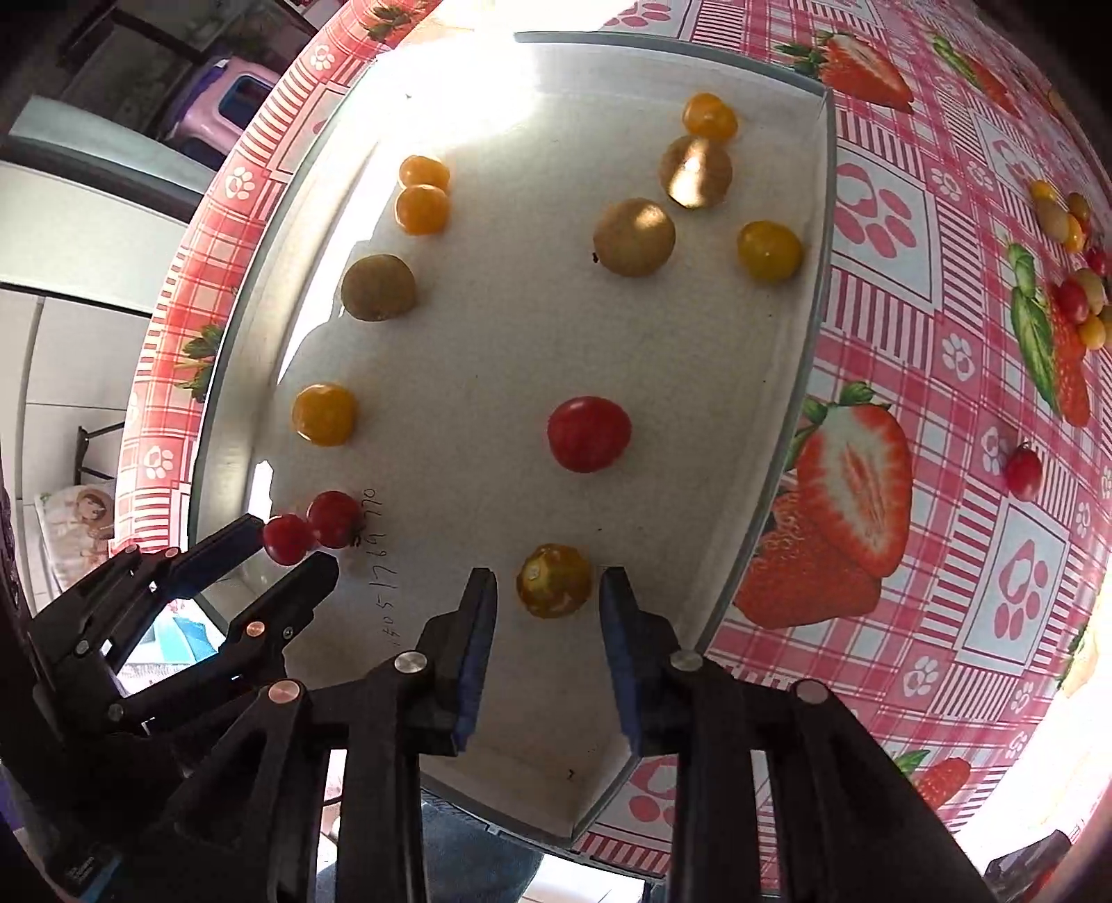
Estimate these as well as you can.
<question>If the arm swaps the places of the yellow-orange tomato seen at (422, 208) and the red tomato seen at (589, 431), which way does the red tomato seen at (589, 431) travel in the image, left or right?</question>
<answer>left</answer>
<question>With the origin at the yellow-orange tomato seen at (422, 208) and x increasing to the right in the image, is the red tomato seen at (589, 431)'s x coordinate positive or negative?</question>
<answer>positive</answer>
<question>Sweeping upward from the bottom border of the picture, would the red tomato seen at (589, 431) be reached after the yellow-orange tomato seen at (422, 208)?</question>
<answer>no</answer>
